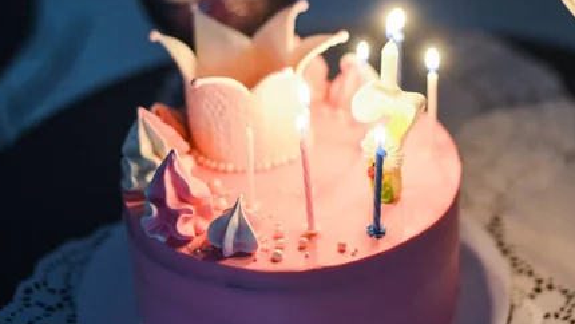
Q: I'd like the distance from the camera to the lit candle seen at (306,170). Answer in a sentence.
A: I'd estimate 75 centimeters.
Q: Depth reading at the blue candle seen at (379,159)? Answer in a sentence.
A: The blue candle seen at (379,159) sits about 74 centimeters away.
Q: what's the real distance the lit candle seen at (306,170) to the blue candle seen at (379,159)
Tell me briefly.
A: Best guess: 4 centimeters.
